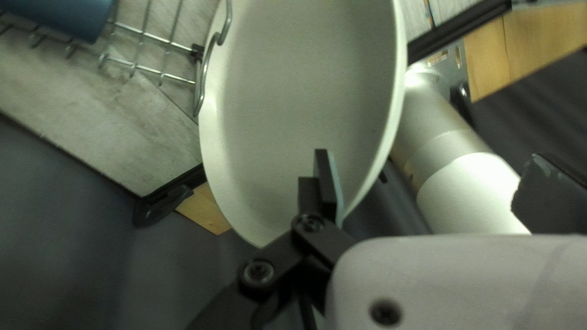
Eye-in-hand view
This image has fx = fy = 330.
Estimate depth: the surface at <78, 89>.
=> 37.5 cm
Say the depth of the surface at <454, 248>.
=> 7.8 cm
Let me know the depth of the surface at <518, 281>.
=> 7.0 cm
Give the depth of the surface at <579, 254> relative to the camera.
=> 7.6 cm
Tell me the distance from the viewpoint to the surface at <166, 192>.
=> 48.9 cm
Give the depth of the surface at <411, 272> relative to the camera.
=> 7.3 cm
